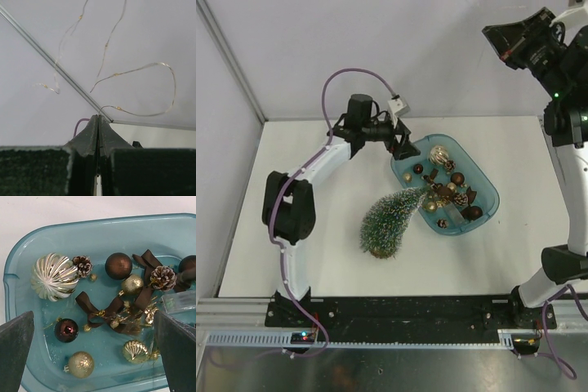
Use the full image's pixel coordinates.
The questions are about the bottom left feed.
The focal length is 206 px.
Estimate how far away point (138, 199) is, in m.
0.474
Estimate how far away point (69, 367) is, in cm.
29.4
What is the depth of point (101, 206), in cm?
45.4
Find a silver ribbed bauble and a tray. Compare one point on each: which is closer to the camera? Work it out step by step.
Silver ribbed bauble: pixel (53, 276), depth: about 29.7 cm
Tray: pixel (83, 241), depth: about 35.0 cm
Depths: 29.7 < 35.0
Closer to the camera: silver ribbed bauble
